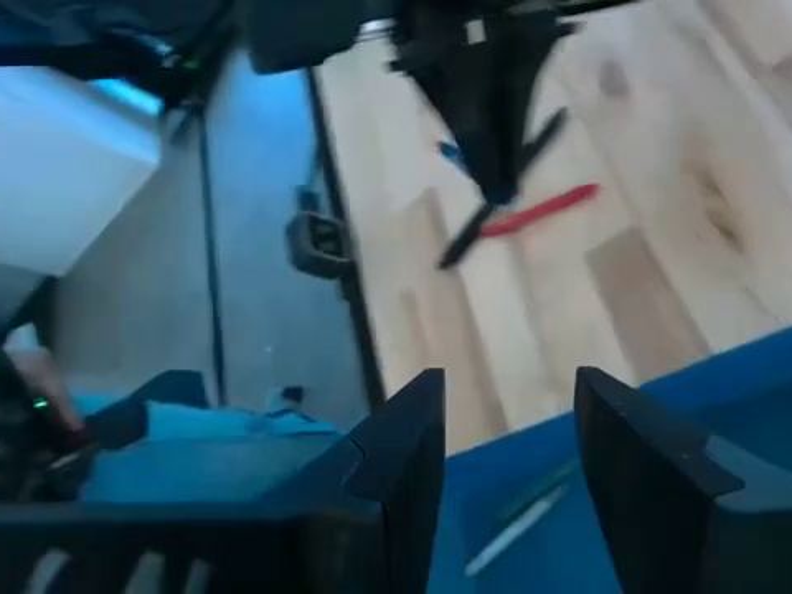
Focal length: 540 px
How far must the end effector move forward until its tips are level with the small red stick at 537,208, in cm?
Approximately 26.8cm.
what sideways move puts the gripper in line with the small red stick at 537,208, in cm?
Roughly 3.8cm right.
